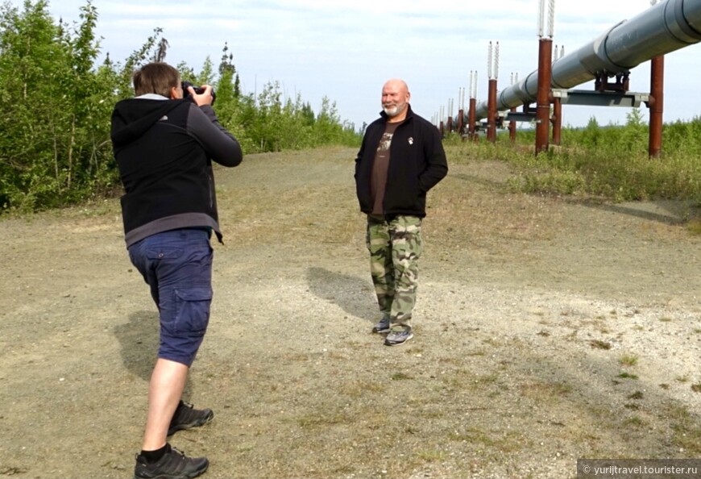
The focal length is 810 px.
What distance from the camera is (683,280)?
303 inches

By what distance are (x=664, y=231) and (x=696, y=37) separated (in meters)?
2.98

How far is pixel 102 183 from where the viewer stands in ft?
47.6

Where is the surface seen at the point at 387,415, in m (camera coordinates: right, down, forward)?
(0.19, 0.91, 4.17)

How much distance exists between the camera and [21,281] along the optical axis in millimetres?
8172

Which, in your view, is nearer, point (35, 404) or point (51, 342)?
point (35, 404)

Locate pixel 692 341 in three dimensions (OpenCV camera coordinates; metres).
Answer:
(2.37, 0.70, 5.58)

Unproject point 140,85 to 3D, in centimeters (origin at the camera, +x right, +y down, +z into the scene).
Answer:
(-93, -68, 356)

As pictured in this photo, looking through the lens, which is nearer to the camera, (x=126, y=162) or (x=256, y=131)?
(x=126, y=162)

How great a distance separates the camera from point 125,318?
6523 mm

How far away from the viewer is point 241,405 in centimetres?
442

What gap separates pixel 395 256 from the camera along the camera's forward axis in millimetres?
5508

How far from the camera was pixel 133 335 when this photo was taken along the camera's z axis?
598 centimetres

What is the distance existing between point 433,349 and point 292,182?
36.2ft

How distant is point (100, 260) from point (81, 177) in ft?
18.9

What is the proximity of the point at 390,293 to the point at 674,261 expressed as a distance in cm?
428

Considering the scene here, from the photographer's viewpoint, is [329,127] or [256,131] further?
[329,127]

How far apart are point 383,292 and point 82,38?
379 inches

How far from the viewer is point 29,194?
517 inches

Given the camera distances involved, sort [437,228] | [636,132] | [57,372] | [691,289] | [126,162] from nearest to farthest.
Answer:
[126,162], [57,372], [691,289], [437,228], [636,132]

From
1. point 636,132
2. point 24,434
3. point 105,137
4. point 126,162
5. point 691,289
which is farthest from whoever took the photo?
point 636,132

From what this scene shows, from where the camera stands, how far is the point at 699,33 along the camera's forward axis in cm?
1103

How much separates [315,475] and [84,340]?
3.00m
